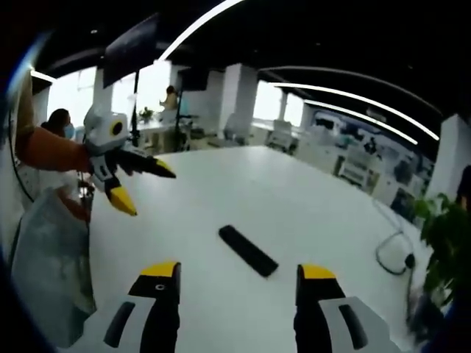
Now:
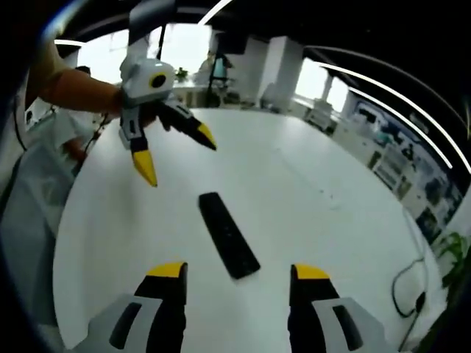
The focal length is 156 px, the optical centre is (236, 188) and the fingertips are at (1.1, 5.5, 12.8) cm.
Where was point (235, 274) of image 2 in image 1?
[262, 273]
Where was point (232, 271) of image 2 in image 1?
[259, 271]
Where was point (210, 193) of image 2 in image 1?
[222, 225]
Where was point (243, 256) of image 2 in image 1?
[257, 258]
